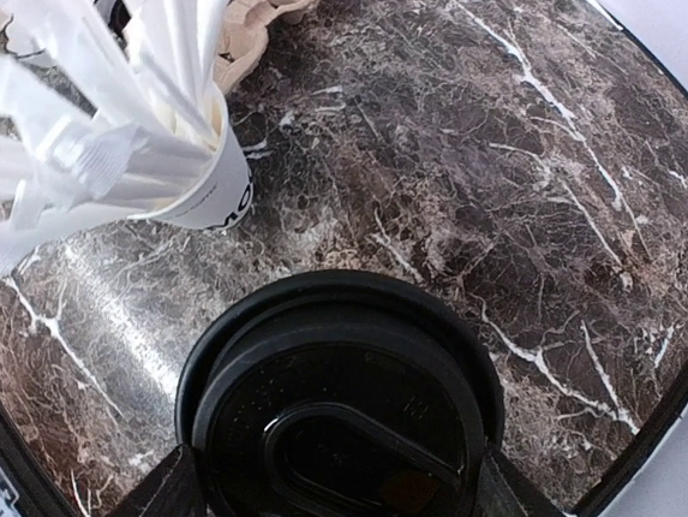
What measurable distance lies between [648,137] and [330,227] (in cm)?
30.6

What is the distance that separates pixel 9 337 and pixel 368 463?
14.99 inches

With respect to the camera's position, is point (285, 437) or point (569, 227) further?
point (569, 227)

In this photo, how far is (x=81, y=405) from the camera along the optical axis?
0.28 metres

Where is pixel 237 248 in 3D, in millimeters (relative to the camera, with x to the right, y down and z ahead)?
(-79, -8, 295)

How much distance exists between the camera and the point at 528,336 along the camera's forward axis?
28.0 centimetres

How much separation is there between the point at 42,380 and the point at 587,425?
46.2cm

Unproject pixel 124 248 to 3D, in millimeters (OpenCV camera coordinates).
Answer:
(-177, -8, 298)

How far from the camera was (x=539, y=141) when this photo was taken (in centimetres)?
29.9

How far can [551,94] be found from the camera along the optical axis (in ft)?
1.00

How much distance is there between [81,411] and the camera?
28.2 cm

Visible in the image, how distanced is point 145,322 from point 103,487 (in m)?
0.16

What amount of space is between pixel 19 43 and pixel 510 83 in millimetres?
486

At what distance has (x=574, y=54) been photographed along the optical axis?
1.016 ft

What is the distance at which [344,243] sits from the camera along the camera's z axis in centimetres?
29.3

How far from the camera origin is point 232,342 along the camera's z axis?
3.61 inches

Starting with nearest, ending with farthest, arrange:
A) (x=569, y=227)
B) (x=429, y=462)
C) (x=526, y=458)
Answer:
(x=429, y=462)
(x=526, y=458)
(x=569, y=227)

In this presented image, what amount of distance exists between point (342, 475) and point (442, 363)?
0.04m

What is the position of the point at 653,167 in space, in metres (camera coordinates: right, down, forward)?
(0.281, -0.082, 0.294)

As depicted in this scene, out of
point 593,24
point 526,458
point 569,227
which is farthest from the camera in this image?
point 593,24

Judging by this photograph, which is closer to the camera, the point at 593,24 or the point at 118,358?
the point at 118,358

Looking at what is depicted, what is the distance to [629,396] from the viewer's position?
0.886 ft

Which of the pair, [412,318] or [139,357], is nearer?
[412,318]
